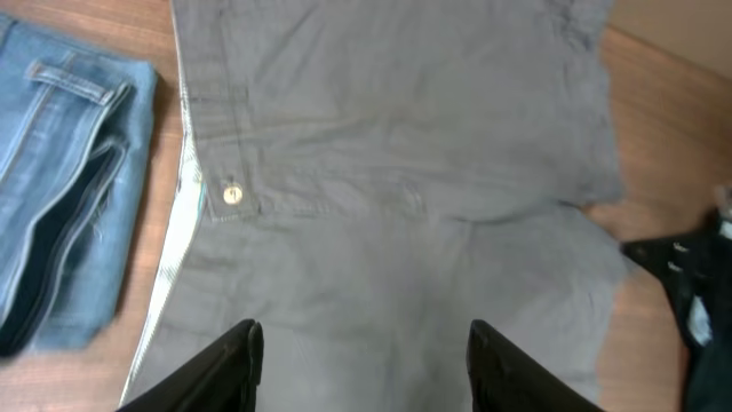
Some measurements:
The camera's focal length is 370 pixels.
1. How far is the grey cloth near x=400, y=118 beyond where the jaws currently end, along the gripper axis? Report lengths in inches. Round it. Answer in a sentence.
In the pointing direction, the distance still to close between the jaws and the grey cloth near x=400, y=118 is 12 in.
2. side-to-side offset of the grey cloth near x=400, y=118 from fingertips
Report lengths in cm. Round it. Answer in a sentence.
The side-to-side move that centers the gripper on the grey cloth near x=400, y=118 is 3 cm to the right.
